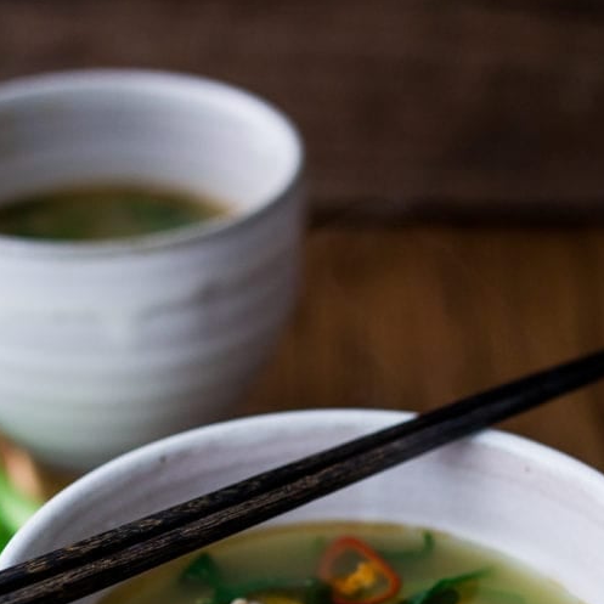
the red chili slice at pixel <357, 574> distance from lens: 0.472m.
